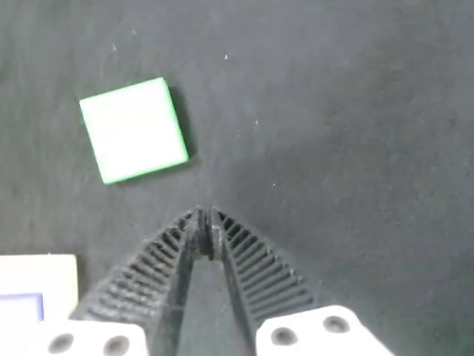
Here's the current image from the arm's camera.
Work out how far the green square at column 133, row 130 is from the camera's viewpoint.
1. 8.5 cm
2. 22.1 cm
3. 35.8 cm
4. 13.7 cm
4. 13.7 cm

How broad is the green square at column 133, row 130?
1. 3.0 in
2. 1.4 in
2. 1.4 in

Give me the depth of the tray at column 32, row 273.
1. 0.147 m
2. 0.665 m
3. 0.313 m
1. 0.147 m

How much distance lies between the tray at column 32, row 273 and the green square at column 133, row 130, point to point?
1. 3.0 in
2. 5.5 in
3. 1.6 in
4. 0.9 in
1. 3.0 in

